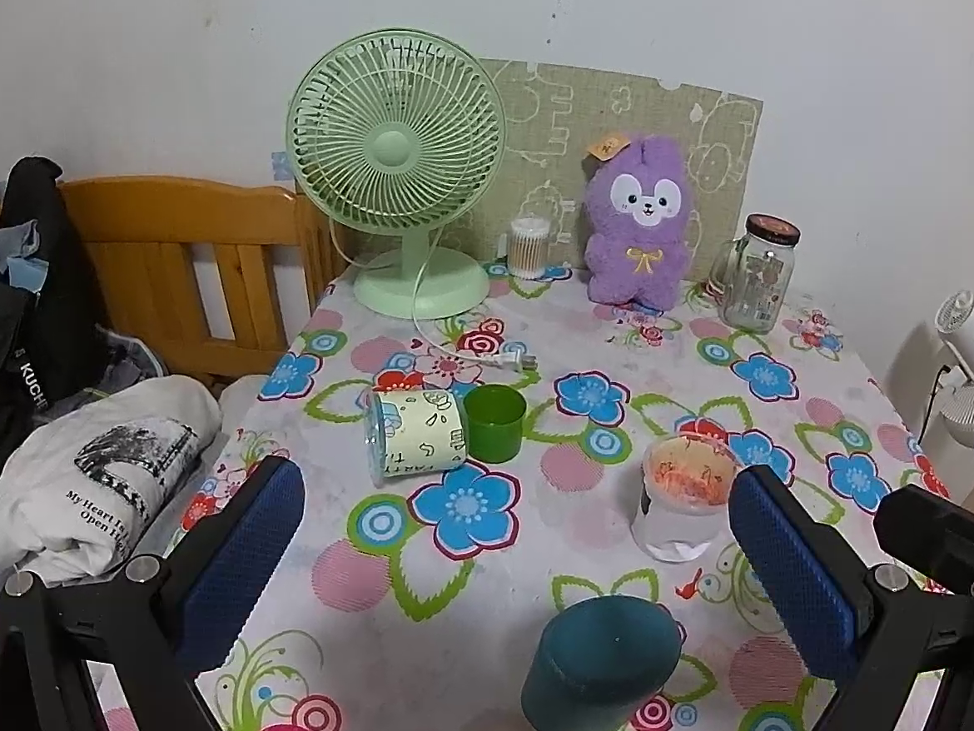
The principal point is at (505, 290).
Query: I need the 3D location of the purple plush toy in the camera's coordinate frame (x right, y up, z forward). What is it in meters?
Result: (0.150, 0.140, 0.607)
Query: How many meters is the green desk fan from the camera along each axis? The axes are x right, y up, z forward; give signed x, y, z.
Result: (-0.108, 0.173, 0.438)
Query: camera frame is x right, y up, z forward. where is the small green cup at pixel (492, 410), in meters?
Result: (-0.018, -0.082, 0.430)
